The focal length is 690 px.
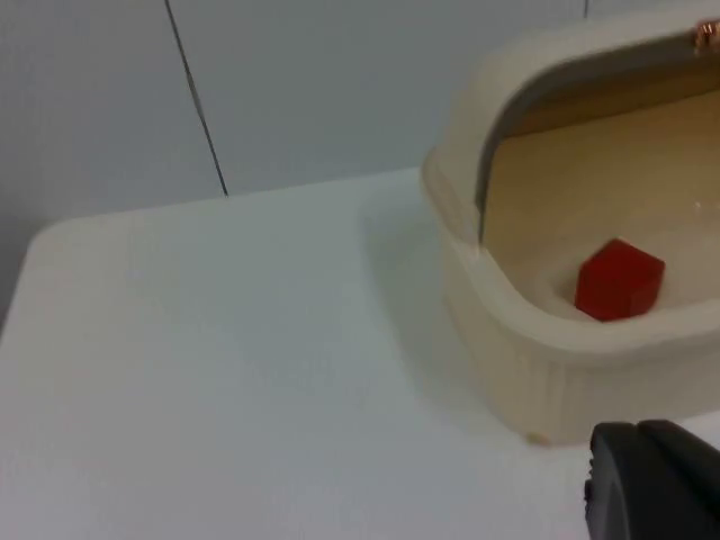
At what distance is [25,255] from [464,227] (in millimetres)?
525

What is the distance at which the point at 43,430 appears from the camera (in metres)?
0.562

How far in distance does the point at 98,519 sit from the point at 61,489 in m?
0.043

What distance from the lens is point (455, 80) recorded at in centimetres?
71.0

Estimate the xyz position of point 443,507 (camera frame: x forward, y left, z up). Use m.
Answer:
(0.485, -0.055, -0.158)

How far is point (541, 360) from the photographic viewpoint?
446 mm

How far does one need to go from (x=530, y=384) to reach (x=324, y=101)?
14.87 inches

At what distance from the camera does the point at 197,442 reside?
541 millimetres

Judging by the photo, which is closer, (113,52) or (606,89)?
(606,89)

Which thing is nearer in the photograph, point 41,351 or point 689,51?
point 689,51

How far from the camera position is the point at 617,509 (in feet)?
0.336

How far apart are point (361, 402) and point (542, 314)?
181mm

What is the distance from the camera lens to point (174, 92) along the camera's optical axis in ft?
2.221

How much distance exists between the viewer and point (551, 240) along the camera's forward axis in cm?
65.8

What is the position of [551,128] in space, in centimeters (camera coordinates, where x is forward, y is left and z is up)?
(58.2, -15.7, 12.9)

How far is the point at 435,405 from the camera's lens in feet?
1.787

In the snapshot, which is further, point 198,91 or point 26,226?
point 26,226

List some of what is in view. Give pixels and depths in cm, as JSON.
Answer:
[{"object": "red block", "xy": [618, 278], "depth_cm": 56.4}]
